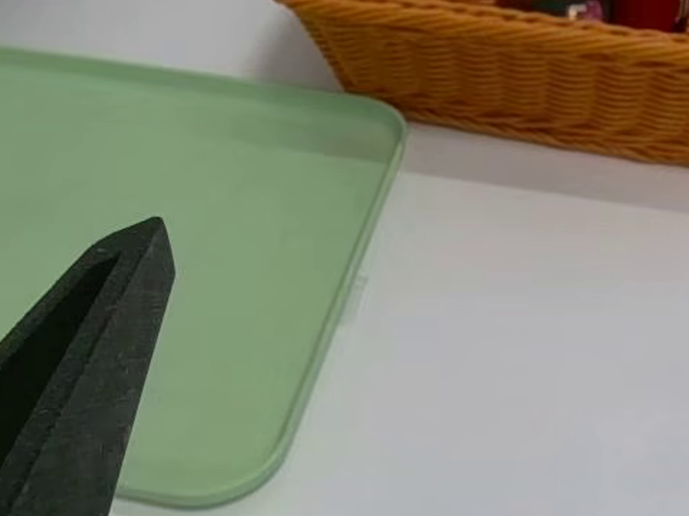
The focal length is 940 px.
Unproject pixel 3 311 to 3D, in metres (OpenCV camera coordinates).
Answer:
(-0.145, 0.023, 0.419)

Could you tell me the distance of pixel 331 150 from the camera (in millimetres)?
507

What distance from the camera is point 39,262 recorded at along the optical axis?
1.454 feet

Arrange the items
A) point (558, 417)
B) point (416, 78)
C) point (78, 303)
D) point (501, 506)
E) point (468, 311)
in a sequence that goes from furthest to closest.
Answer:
1. point (416, 78)
2. point (468, 311)
3. point (558, 417)
4. point (501, 506)
5. point (78, 303)

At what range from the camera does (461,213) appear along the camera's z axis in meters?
0.469

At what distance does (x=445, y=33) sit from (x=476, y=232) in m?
0.095

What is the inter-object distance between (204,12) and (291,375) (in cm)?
33.4

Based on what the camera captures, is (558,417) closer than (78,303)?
No

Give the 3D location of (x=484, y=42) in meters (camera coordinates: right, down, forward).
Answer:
(0.067, -0.102, 0.443)

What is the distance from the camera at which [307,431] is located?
0.365 meters

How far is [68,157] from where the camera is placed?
50.6 centimetres

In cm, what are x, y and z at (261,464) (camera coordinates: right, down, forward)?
(-2.9, 7.6, 34.4)

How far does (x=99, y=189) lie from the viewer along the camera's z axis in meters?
0.484

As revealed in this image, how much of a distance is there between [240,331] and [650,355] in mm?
176

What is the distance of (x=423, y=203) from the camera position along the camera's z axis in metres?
0.475

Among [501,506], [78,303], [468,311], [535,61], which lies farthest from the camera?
[535,61]

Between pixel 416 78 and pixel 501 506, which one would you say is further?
pixel 416 78

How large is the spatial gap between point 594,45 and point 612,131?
7.4 cm

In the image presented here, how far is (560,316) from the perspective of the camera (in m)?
0.410

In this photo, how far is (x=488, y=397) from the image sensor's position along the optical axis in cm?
37.6

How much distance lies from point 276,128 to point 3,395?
0.434 meters

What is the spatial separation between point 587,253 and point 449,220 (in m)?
0.070

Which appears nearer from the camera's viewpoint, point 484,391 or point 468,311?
point 484,391
